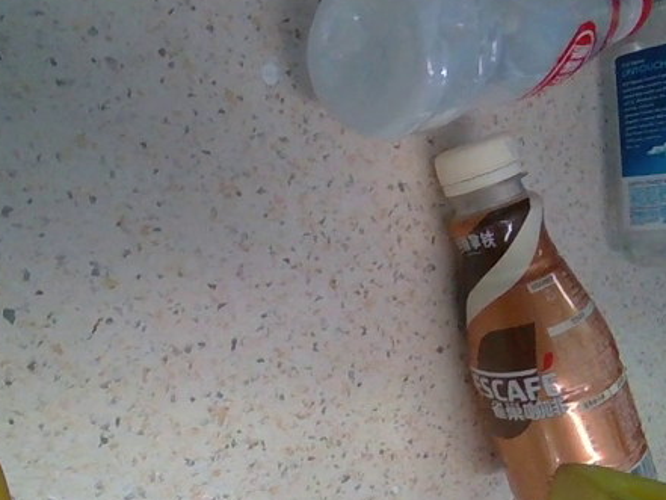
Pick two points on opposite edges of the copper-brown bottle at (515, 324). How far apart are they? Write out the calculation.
Actual span ~ 4.9 cm
Endpoints: (469, 339), (591, 300)
Span in the image = sqrt((591 - 469)**2 + (339 - 300)**2) = 128 px
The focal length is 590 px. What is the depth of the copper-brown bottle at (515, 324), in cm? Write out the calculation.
Depth = focal length * actual span / span in the image = 590 * 4.9 / 128 = 22.6 cm
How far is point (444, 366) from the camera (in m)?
0.26
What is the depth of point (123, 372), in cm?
18.1
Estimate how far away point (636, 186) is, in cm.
30.3
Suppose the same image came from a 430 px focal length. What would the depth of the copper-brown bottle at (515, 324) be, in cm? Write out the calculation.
Depth = focal length * actual span / span in the image = 430 * 4.9 / 128 = 16.5 cm
